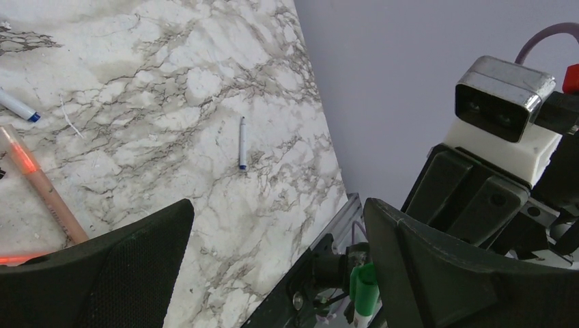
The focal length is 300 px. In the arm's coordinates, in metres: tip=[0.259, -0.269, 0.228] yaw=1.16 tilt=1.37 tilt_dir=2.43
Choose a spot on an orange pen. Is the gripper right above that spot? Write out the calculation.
Orange pen: at (61, 212)
Going straight down, the gripper lands at: (79, 233)
Offset right in the picture ~ -0.021 m
Offset up in the picture ~ 0.015 m
Picture right, in the arm's axes = (cos(yaw), sin(yaw)) = (cos(1.16), sin(1.16)) = (0.399, 0.917)
Picture up, in the arm's axes = (-sin(yaw), cos(yaw)) = (-0.917, 0.399)
Move = offset right * picture right + offset up * picture up = -0.021 * (0.399, 0.917) + 0.015 * (-0.917, 0.399) = (-0.022, -0.013) m
Goal = tip + move = (0.259, -0.269) + (-0.022, -0.013) = (0.237, -0.282) m
Distance to move = sqrt((-0.022)**2 + (-0.013)**2) = 0.026 m
Lined up (within 0.02 m)? 0.026 >= 0.02, so no
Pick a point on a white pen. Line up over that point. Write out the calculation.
White pen: at (242, 126)
Going straight down, the gripper lands at: (79, 233)
Offset right in the picture ~ 0.194 m
Offset up in the picture ~ 0.188 m
Picture right, in the arm's axes = (cos(yaw), sin(yaw)) = (cos(1.16), sin(1.16)) = (0.399, 0.917)
Picture up, in the arm's axes = (-sin(yaw), cos(yaw)) = (-0.917, 0.399)
Move = offset right * picture right + offset up * picture up = 0.194 * (0.399, 0.917) + 0.188 * (-0.917, 0.399) = (-0.095, 0.253) m
Goal = tip + move = (0.259, -0.269) + (-0.095, 0.253) = (0.164, -0.016) m
Distance to move = sqrt((-0.095)**2 + 0.253**2) = 0.270 m
Lined up before the move (within 0.02 m)? 0.270 >= 0.02, so no
